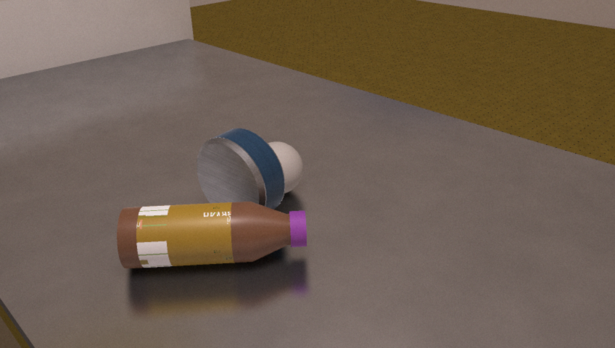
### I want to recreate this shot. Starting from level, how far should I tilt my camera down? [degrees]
28

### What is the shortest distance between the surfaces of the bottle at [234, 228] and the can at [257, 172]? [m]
0.006

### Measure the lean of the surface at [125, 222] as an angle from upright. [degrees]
62

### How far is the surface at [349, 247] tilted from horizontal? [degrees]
0

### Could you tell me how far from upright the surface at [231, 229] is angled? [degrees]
38

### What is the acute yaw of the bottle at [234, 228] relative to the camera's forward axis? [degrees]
87

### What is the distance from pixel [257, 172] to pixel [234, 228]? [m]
0.058

